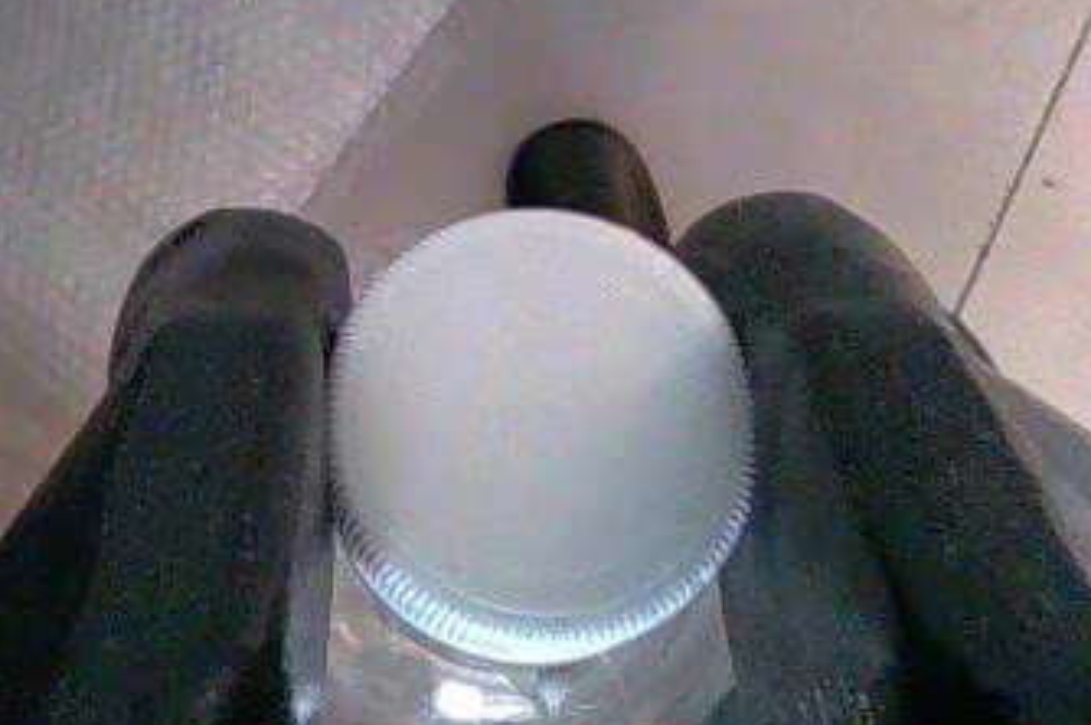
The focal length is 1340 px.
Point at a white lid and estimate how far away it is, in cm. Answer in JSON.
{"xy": [540, 390], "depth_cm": 8.3}
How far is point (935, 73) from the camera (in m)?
0.611
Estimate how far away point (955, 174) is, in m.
0.614
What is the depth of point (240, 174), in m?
0.628
